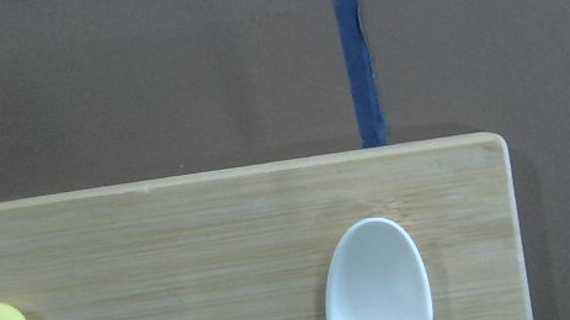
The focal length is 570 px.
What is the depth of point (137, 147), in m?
0.202
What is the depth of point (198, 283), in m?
0.186
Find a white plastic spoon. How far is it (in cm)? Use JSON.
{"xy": [379, 302], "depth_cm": 18.1}
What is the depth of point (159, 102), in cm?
20.2
